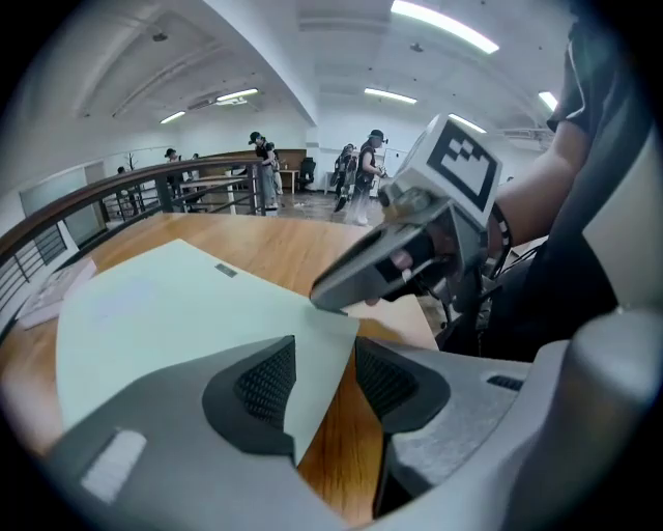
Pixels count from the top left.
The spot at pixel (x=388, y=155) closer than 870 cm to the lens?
yes
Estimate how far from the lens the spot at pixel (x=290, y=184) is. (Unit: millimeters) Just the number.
4597
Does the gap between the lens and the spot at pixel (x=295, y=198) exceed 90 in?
yes
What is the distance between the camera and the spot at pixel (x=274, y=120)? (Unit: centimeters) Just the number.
374.3
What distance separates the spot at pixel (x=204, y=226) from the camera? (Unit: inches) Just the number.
16.5
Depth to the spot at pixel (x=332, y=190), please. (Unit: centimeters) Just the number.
490.1
